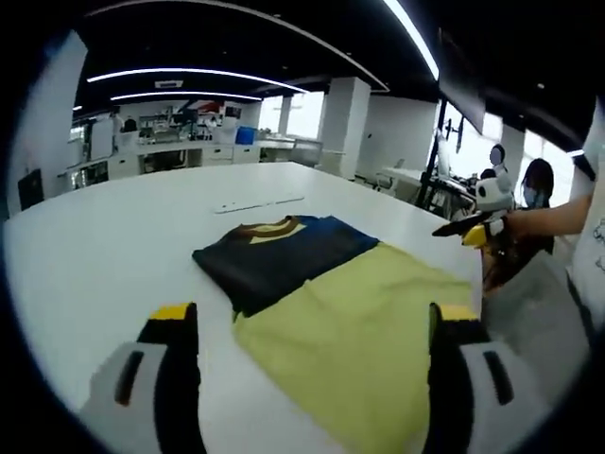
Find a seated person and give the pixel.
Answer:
(535, 194)

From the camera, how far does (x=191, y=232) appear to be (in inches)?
13.93

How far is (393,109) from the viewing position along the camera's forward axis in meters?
4.43

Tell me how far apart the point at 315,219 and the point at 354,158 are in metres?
4.67

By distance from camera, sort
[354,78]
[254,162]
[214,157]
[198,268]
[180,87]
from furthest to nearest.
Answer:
[180,87], [354,78], [254,162], [214,157], [198,268]

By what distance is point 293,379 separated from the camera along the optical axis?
0.481 feet

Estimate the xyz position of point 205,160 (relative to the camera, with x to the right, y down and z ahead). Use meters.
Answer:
(-1.251, -0.731, 2.037)

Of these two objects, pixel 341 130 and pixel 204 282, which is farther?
pixel 341 130

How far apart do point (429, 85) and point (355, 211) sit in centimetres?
486.3

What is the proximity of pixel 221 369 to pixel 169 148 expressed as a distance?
2.49 metres

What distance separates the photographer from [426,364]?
6.39 inches

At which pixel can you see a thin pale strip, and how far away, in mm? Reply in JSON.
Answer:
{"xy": [257, 203], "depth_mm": 543}

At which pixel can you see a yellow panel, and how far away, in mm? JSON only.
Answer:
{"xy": [364, 331], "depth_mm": 211}

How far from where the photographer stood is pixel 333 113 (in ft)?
14.24

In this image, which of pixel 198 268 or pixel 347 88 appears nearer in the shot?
pixel 198 268

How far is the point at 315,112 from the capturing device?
18.008 ft

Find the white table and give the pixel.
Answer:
(104,255)

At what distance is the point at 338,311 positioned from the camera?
0.24 metres

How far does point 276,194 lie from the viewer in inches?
25.40

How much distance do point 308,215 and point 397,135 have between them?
5166 mm

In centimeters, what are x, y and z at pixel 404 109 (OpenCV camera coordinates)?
(245.2, -299.2, 425.0)
